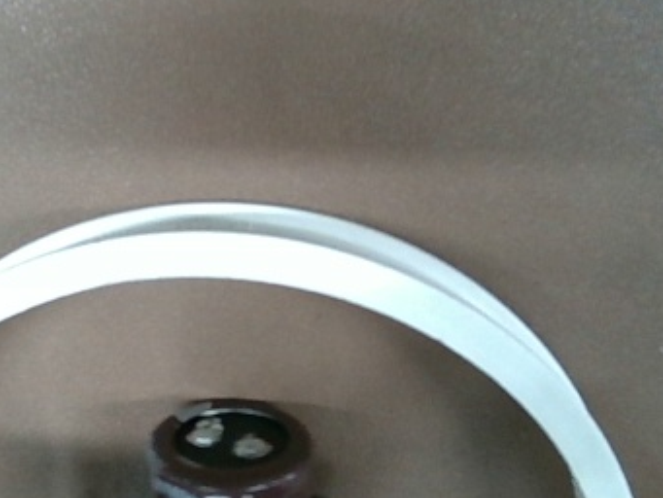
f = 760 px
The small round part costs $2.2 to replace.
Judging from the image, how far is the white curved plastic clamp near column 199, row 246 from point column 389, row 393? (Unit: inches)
2.2 inches

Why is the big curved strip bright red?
It isn't red; it's white

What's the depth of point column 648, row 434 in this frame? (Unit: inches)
6.1 inches

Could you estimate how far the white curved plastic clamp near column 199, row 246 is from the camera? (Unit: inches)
4.6 inches

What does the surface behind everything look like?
A plain brownish surface

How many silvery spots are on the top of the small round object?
Two

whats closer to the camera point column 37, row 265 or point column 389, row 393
point column 37, row 265

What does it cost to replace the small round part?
$2.2

